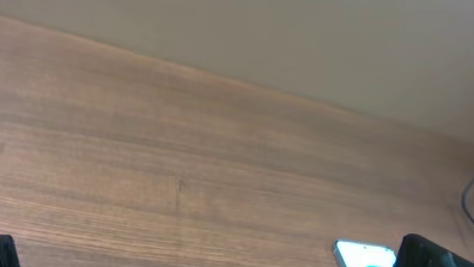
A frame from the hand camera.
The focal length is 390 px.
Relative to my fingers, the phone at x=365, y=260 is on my right.
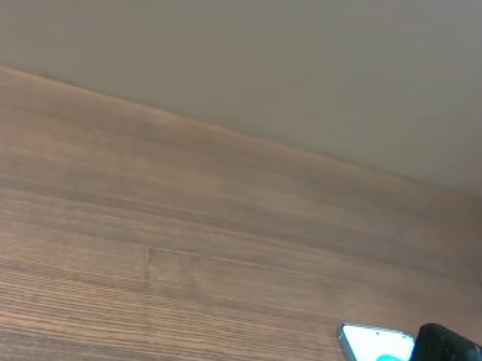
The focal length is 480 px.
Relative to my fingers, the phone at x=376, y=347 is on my right.
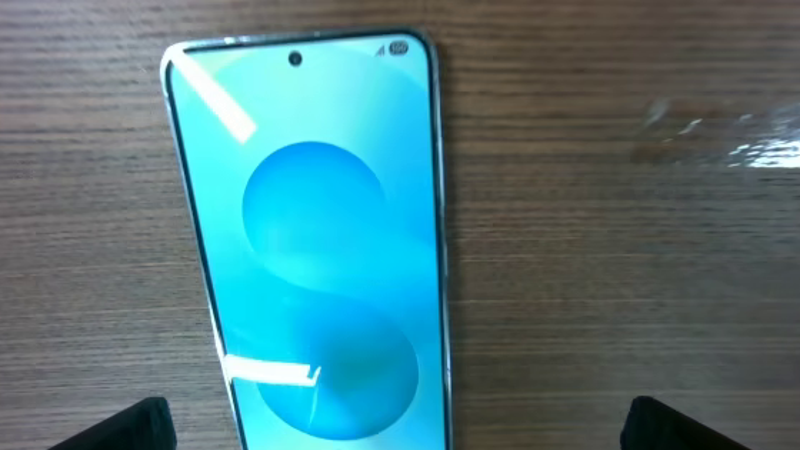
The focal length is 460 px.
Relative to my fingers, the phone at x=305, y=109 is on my left.
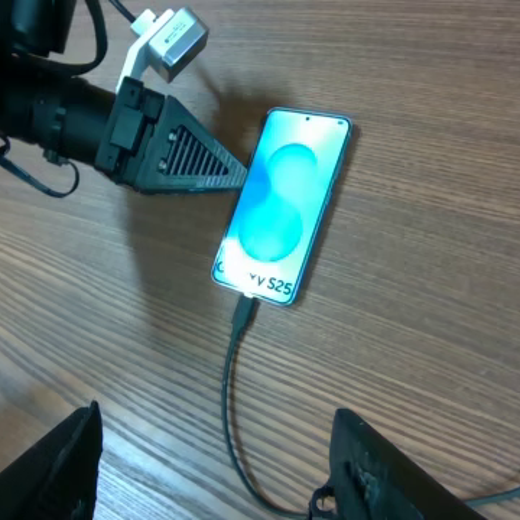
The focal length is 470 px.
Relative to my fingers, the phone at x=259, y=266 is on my right.
